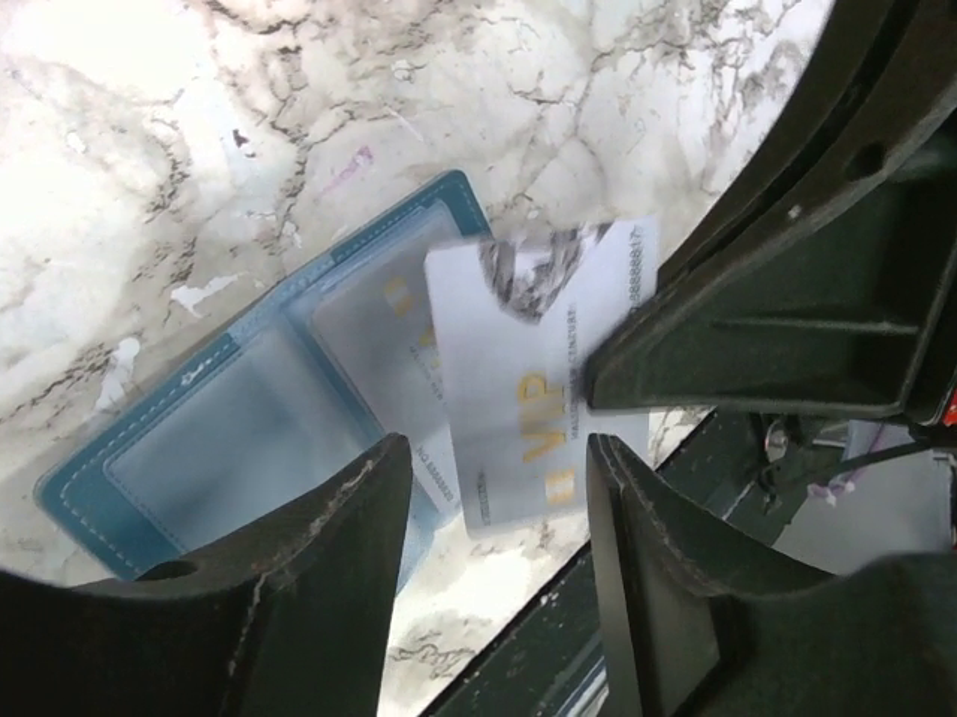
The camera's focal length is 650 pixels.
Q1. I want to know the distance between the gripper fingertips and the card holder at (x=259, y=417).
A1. The card holder at (x=259, y=417) is located 7.2 cm from the end effector's fingertips.

